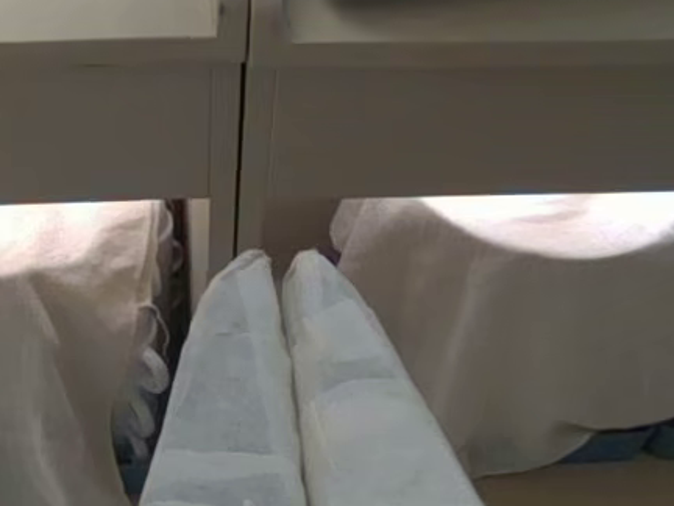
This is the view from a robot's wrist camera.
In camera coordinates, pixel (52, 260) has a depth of 0.755 m.
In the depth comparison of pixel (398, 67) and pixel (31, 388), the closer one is pixel (398, 67).
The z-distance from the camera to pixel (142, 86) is 0.501 m.
